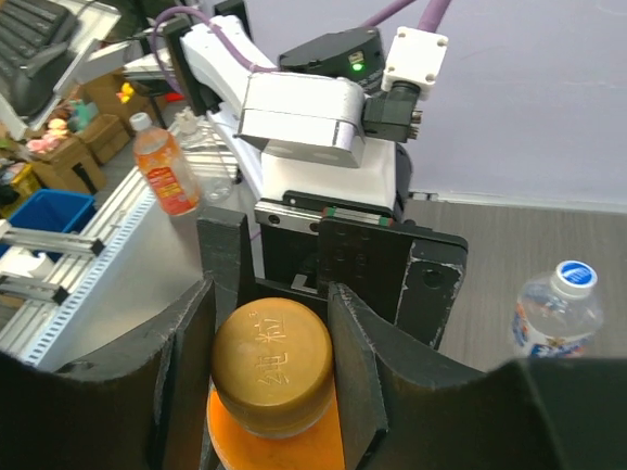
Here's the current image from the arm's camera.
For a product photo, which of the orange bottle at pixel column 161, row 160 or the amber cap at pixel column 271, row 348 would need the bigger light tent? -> The orange bottle
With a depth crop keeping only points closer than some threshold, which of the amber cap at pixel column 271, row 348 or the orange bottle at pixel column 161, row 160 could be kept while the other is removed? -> The amber cap
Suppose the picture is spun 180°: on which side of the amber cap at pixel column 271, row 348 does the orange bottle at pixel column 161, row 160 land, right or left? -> Right
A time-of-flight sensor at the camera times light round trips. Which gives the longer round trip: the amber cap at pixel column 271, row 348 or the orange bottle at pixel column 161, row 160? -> The orange bottle
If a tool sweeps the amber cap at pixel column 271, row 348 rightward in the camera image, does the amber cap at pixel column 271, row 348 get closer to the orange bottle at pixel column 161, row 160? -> No
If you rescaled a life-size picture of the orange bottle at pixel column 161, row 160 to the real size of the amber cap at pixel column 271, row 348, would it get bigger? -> No
